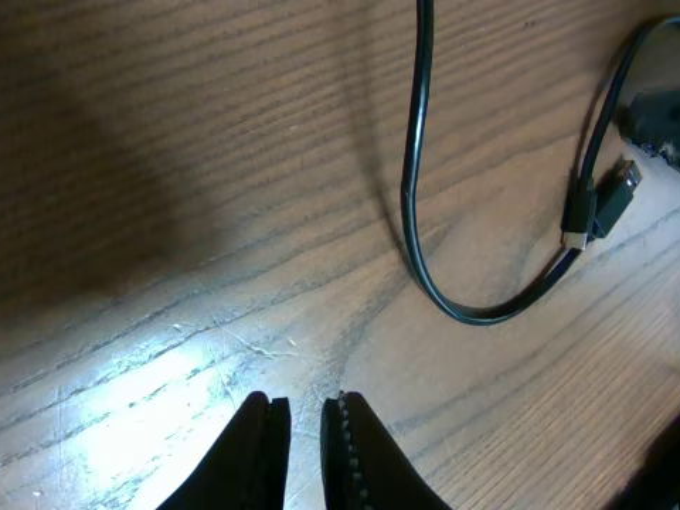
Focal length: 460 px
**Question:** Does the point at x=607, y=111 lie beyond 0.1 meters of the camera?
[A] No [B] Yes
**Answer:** B

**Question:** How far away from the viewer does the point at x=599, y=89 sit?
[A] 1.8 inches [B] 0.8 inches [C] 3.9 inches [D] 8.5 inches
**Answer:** D

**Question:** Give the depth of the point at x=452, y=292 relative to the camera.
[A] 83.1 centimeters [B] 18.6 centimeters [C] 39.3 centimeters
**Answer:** B

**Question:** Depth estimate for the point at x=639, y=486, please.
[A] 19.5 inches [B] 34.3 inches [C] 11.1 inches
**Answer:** C

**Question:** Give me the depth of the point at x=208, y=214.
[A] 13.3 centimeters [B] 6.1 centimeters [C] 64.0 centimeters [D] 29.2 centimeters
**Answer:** A

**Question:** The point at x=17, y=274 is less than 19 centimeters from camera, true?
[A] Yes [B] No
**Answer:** A

